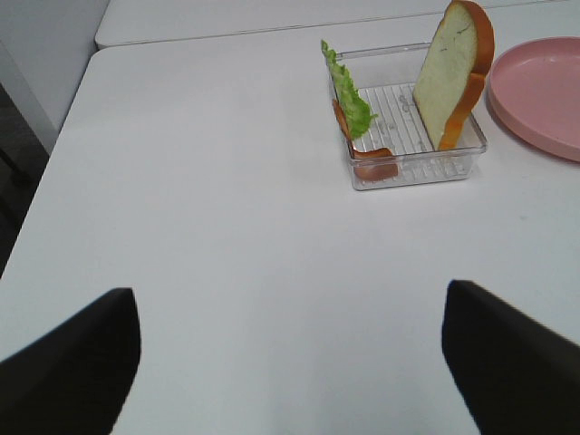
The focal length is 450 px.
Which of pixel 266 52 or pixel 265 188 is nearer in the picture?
pixel 265 188

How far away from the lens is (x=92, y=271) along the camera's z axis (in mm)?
429

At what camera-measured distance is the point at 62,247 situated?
449 millimetres

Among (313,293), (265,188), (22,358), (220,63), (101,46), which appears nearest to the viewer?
(22,358)

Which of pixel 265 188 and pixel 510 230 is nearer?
pixel 510 230

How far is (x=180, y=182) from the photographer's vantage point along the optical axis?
0.50 metres

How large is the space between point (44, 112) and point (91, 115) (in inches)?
2.11

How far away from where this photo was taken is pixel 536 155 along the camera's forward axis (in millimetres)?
485

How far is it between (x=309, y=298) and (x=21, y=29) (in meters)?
0.45

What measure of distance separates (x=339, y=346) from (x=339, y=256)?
0.282 ft

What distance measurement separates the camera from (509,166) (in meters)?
0.48

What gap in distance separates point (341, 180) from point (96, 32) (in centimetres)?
50.4

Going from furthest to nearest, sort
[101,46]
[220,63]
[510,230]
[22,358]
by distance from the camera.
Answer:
[101,46]
[220,63]
[510,230]
[22,358]

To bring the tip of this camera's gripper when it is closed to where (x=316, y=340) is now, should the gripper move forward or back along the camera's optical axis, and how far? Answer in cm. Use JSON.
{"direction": "forward", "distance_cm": 24.8}

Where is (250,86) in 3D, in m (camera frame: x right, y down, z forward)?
(-0.051, -0.150, 0.604)

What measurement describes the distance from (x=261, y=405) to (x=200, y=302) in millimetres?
105

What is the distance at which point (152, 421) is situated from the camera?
1.106 ft

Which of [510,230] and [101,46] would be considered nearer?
[510,230]

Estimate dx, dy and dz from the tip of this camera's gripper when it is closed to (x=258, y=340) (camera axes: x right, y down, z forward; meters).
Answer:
(-0.025, 0.087, 0.252)

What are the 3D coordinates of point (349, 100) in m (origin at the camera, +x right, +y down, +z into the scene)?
(0.066, -0.106, 0.487)

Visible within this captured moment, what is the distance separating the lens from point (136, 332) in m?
0.12

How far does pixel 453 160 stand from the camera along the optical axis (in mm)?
451

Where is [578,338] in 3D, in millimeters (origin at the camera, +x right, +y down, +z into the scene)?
(229, 111, 355)

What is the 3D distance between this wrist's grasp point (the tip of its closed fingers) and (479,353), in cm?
4.7

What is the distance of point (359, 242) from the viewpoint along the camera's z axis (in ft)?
1.41

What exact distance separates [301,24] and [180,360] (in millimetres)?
531

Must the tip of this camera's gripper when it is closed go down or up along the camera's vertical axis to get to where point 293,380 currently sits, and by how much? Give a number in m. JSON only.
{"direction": "down", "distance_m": 0.110}
